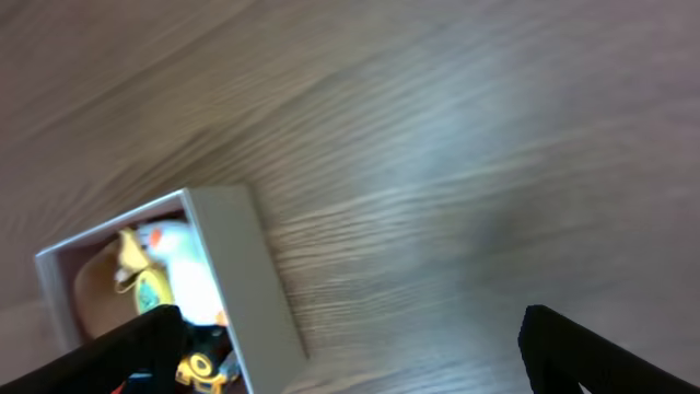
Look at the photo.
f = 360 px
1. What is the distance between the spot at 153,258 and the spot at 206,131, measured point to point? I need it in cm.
It's about 14.0 centimeters.
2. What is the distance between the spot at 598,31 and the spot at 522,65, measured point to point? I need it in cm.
It's about 5.6 centimeters.
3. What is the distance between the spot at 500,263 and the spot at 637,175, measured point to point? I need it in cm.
It's about 11.9 centimeters.
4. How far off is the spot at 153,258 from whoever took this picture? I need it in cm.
32.8 centimeters, roughly.
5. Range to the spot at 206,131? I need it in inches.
That's 14.9 inches.
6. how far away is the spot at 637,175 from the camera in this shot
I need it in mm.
About 263 millimeters.
